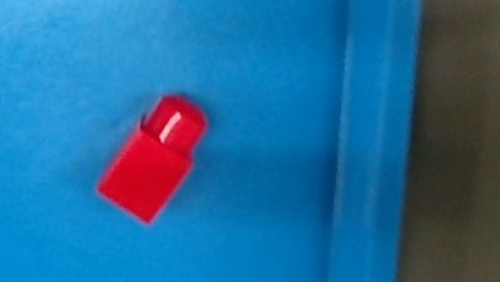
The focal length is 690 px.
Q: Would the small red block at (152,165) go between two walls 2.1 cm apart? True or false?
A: False
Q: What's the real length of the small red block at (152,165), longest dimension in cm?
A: 5.9 cm
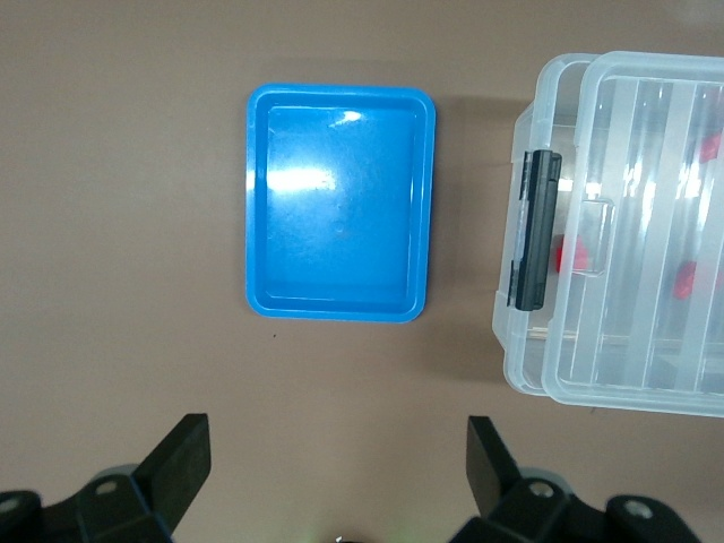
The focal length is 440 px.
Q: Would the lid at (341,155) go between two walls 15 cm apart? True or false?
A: False
